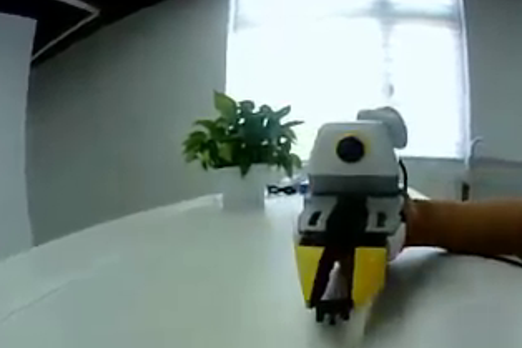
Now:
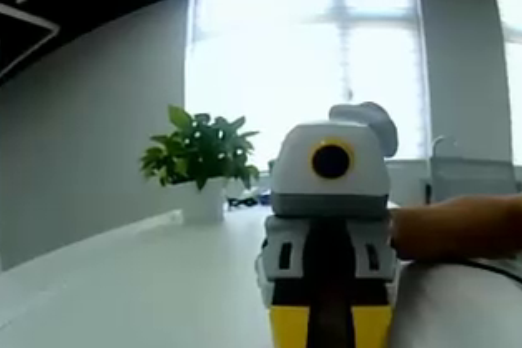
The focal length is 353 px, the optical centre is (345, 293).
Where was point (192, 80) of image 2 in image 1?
[233, 68]
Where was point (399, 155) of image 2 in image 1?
[436, 153]
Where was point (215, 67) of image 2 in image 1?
[257, 56]
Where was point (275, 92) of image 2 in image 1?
[316, 84]
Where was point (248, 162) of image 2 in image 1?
[291, 151]
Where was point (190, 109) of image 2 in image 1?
[233, 95]
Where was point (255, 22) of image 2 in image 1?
[297, 13]
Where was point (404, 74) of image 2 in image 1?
[446, 72]
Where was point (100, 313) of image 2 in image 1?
[150, 285]
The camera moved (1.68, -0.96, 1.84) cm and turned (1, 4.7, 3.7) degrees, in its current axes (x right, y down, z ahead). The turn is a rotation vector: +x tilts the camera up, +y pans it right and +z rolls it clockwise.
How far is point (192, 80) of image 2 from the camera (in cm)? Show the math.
Match in image 1: (233, 68)
Lens distortion: too large to triangulate
Depth by eye ≈ 209.3 cm
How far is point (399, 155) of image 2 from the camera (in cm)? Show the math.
Match in image 1: (436, 153)
Lens distortion: too large to triangulate
Depth by eye ≈ 231.2 cm
